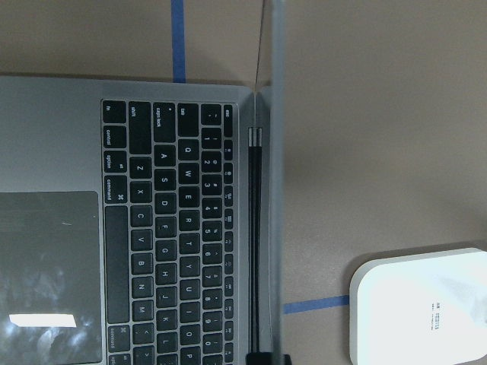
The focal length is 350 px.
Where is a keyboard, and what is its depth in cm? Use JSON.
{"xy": [170, 199], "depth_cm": 28.8}
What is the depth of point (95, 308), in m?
0.28
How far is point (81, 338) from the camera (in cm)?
28.0
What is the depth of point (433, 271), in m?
0.35
